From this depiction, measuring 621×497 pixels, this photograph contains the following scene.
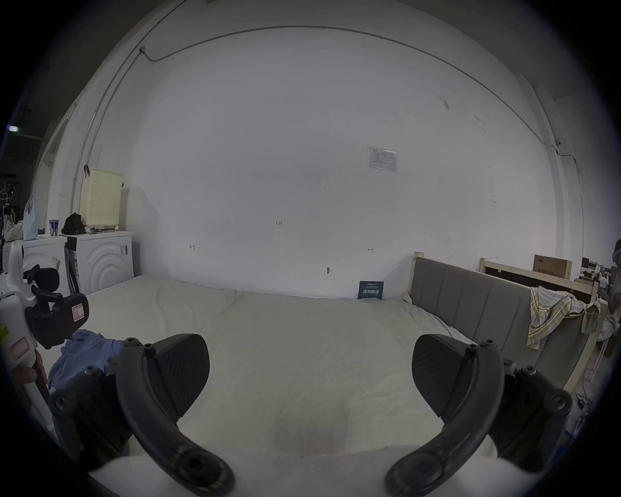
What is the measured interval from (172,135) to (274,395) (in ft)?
6.078

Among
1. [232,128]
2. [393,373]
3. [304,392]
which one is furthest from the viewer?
[232,128]

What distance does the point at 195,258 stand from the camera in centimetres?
116.7

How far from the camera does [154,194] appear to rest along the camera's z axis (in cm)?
111.6

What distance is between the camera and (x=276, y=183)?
1.136m

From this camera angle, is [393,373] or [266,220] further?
[266,220]

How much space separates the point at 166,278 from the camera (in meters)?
1.103

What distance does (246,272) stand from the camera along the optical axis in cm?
118.0

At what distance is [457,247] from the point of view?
119.6cm

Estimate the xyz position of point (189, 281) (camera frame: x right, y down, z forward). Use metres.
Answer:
(-0.909, 0.244, 1.179)

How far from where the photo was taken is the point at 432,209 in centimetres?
116.8

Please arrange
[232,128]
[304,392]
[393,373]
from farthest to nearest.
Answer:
[232,128] → [393,373] → [304,392]

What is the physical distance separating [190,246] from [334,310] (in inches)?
42.55

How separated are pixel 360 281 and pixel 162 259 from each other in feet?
5.036

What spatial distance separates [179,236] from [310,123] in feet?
4.150

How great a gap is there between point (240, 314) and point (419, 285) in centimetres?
103.6

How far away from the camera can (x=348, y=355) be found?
56.2 cm

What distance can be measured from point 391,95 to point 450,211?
1.066 metres

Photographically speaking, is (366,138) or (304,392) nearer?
(304,392)

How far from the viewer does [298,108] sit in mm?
1080

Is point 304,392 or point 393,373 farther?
point 393,373

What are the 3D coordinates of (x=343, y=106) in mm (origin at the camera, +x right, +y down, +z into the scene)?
(248, -1050, 1084)

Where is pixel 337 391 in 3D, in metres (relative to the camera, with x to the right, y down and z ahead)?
(0.073, 0.388, 0.400)
